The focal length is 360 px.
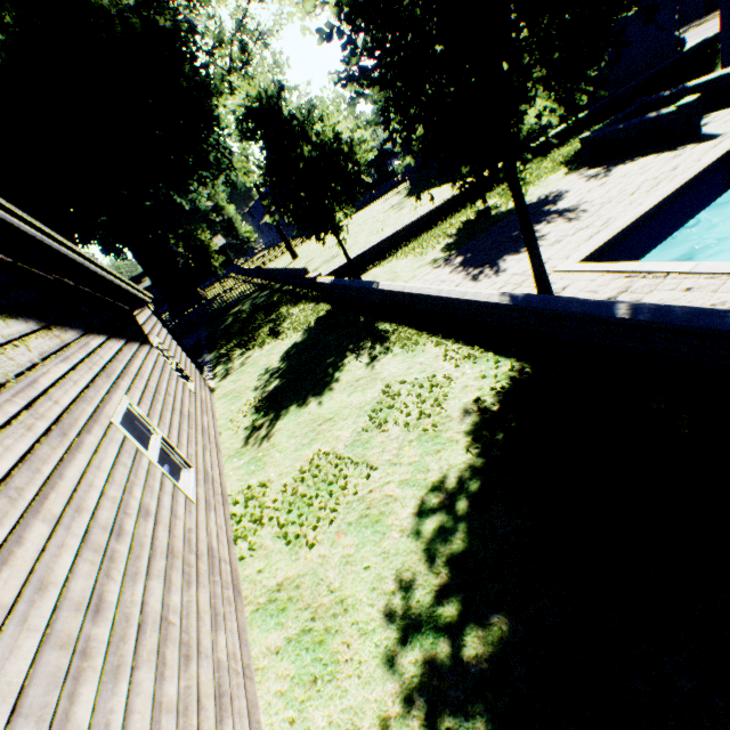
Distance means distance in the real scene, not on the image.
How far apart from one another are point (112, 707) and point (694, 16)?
79154mm

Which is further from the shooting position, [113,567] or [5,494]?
[113,567]

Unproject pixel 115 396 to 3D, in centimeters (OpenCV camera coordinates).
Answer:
(-343, 43, 502)

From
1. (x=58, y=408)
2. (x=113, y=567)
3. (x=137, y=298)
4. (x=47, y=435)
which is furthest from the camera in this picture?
(x=137, y=298)

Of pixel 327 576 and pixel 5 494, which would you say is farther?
pixel 327 576

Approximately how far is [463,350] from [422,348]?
3.63 feet

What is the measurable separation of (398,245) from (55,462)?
1613cm

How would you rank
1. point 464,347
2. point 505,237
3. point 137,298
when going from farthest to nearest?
point 505,237
point 137,298
point 464,347

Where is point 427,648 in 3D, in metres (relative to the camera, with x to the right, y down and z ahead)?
(0.55, 2.53, 3.25)

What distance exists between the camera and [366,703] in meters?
3.12

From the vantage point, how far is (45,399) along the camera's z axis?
138 inches

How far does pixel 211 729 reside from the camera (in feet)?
9.07

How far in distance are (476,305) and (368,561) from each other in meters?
4.88

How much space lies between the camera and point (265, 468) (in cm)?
691

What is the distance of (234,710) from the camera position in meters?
3.13

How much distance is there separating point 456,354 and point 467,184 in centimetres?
300

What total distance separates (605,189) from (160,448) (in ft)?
43.6

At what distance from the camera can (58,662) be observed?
2062 mm

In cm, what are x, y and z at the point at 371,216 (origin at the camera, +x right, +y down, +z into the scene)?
(59, -1408, 3453)

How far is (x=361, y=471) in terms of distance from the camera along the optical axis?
5.59 meters

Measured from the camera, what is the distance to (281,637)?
398 cm

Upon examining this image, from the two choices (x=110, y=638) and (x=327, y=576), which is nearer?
(x=110, y=638)

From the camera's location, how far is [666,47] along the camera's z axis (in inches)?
944
